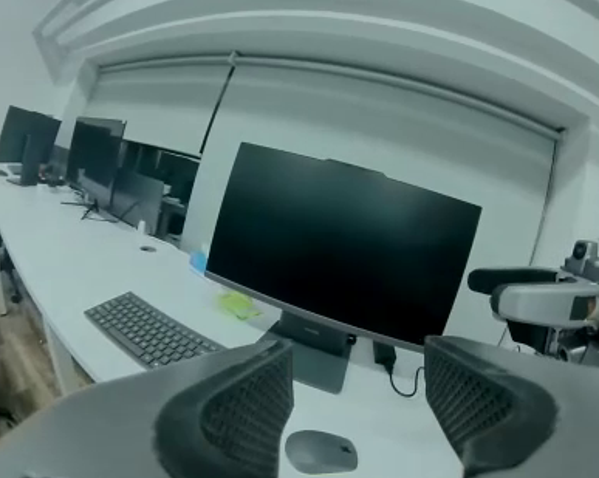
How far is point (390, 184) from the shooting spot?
0.42 meters

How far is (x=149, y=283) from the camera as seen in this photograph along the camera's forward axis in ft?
2.20

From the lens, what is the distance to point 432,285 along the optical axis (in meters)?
0.40

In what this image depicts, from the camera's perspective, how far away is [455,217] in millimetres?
380

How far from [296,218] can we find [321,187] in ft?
0.27

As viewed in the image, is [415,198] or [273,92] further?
[273,92]

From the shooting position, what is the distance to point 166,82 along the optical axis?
4.480ft

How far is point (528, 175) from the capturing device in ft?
2.29

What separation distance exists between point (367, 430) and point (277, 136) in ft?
3.77

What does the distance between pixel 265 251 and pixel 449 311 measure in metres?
0.40

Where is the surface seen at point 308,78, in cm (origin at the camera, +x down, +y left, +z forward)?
(-79.5, -1.2, 102.5)

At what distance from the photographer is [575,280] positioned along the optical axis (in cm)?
11.3

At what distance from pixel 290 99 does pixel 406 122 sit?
0.58 metres

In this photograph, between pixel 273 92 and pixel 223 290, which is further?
pixel 273 92

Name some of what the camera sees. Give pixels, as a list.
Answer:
- mouse (321, 454)

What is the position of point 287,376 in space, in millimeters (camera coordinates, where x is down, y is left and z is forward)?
(60, 7, 96)

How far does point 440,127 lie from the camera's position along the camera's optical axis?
82.8 centimetres

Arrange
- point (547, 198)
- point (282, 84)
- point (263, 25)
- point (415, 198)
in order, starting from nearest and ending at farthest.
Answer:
point (415, 198) → point (547, 198) → point (263, 25) → point (282, 84)
